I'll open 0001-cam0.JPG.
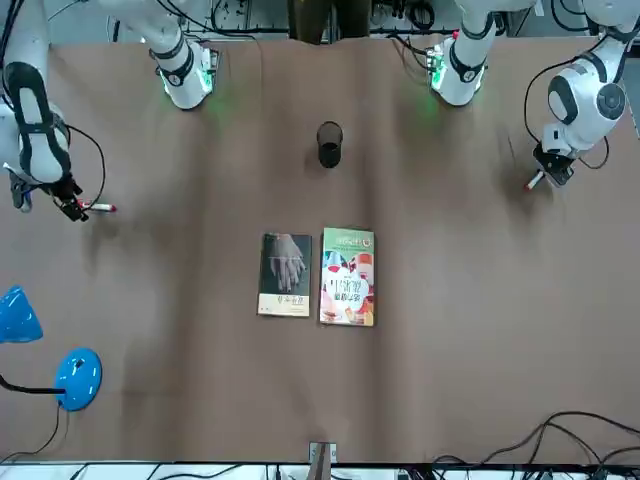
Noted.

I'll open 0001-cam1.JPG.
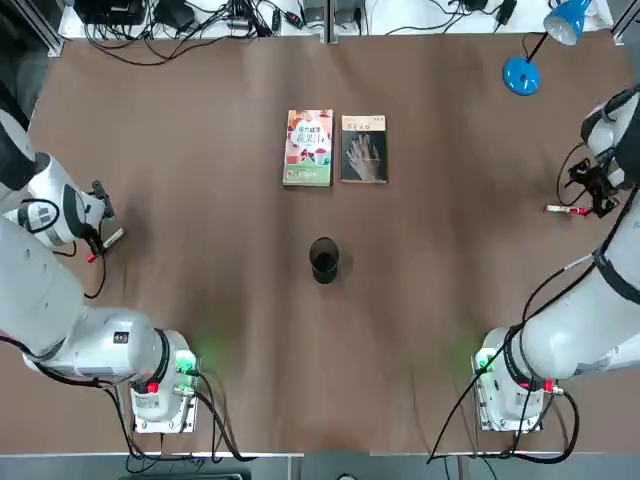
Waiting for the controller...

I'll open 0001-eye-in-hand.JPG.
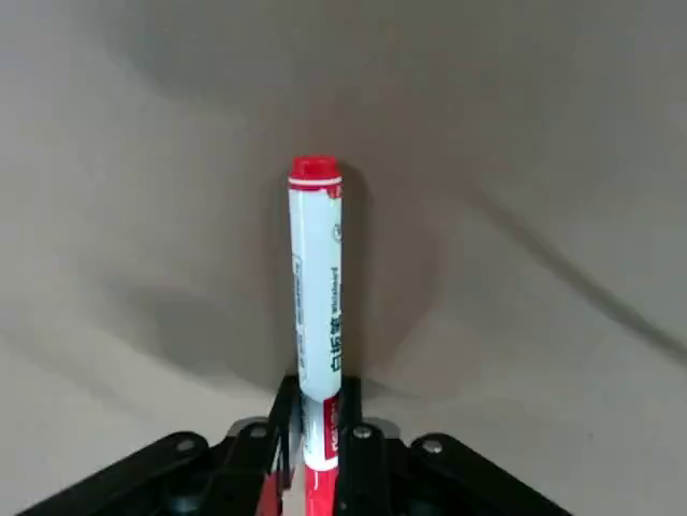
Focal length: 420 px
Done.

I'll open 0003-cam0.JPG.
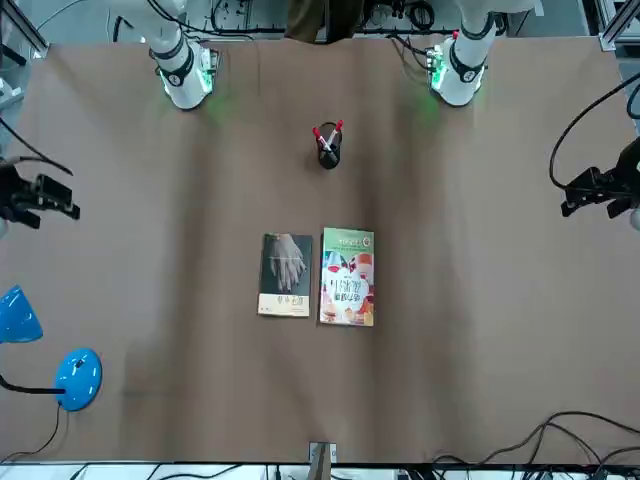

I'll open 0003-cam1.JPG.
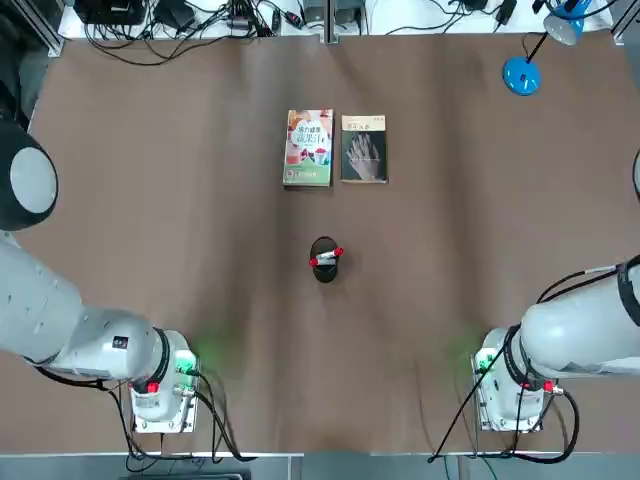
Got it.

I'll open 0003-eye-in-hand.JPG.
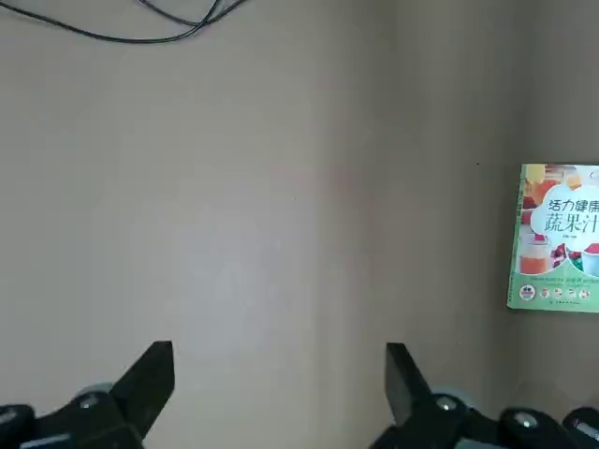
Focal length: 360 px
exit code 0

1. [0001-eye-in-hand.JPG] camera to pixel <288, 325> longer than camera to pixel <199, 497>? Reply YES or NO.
YES.
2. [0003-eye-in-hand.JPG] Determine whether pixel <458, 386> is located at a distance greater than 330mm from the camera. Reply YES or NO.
YES.
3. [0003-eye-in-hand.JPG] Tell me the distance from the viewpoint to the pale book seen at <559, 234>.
The pale book seen at <559, 234> has a depth from the camera of 588mm.
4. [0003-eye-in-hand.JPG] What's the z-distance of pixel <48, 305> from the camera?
The estimated depth of pixel <48, 305> from the camera is 604mm.
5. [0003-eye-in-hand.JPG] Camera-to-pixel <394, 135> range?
Along the camera's viewing axis, pixel <394, 135> is 576mm out.
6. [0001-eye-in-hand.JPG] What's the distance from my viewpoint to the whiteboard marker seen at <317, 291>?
The camera is separated from the whiteboard marker seen at <317, 291> by 118mm.
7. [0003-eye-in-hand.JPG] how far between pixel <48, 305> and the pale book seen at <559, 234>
A straight line from pixel <48, 305> to the pale book seen at <559, 234> would be 855mm long.
